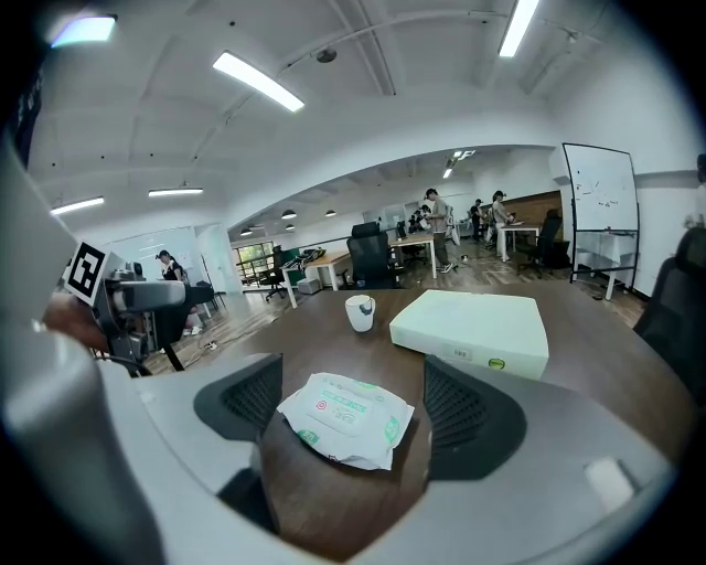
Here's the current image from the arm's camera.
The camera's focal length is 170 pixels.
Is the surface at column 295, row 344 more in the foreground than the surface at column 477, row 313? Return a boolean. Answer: False
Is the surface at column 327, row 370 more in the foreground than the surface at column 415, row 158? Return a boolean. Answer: True
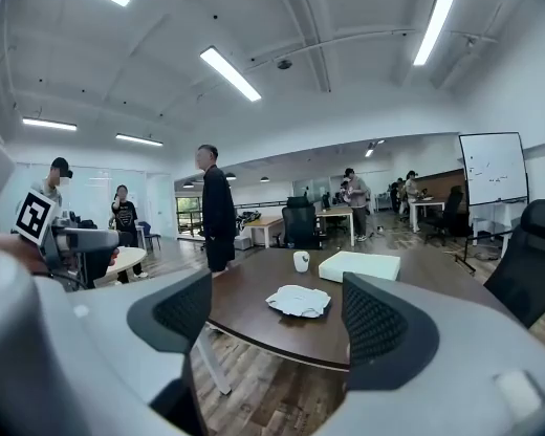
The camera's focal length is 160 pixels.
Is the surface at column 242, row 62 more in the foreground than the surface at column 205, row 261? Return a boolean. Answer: True
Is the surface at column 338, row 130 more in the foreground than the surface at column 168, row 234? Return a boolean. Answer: True
